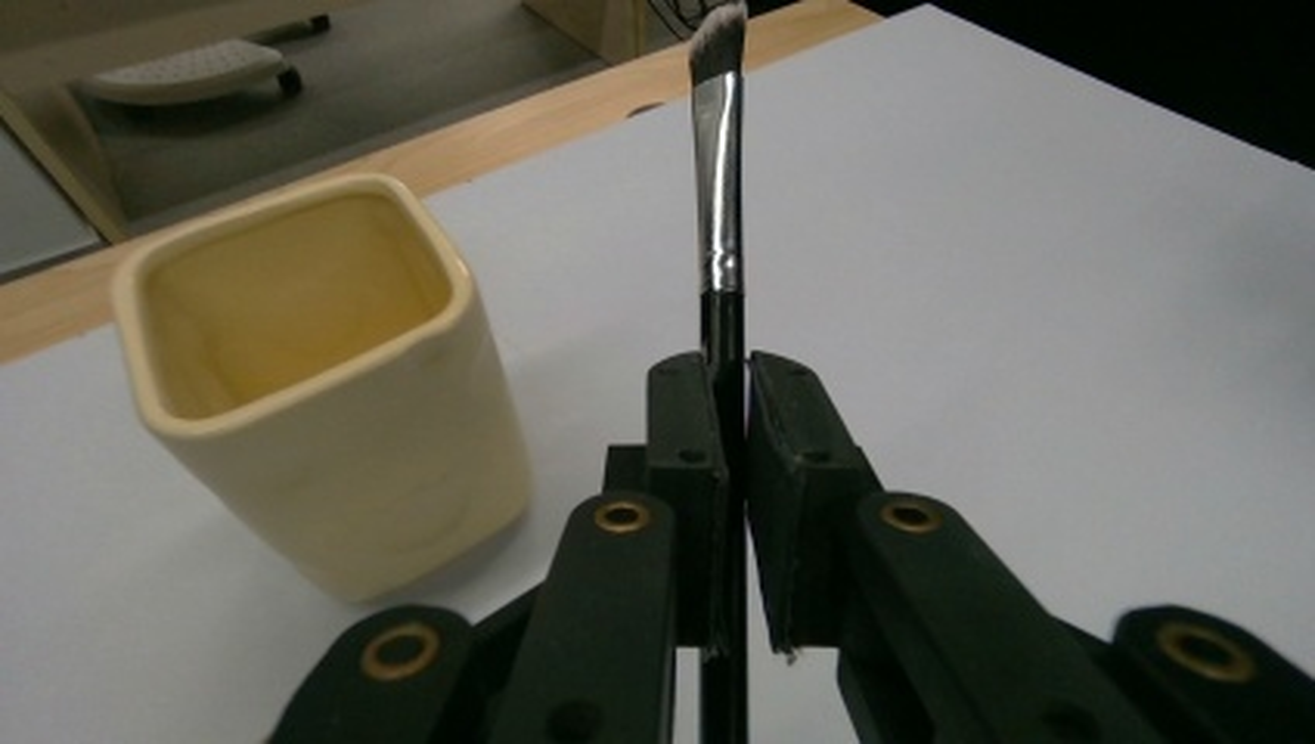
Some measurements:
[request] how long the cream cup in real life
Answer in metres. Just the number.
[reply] 0.13
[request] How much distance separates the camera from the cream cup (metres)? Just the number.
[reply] 0.15
